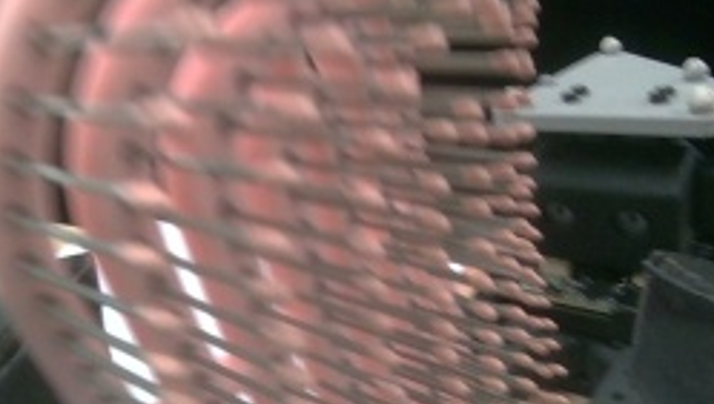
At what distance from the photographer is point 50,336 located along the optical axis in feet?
0.198

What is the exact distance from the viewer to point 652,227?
168 mm

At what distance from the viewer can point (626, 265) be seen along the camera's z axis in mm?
178

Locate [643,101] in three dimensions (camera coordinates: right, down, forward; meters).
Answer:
(0.072, -0.025, 0.166)

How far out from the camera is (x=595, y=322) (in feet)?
0.570

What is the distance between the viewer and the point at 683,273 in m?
0.088

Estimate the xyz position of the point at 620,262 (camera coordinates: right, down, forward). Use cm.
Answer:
(7.3, 1.7, 17.8)

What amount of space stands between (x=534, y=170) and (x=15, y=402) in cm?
14.8

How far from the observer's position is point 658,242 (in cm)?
17.0

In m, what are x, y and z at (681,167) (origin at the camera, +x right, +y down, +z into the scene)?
(0.080, -0.008, 0.161)

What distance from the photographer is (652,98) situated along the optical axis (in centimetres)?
16.4

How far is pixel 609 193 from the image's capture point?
0.553 feet

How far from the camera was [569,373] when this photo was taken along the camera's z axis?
181mm
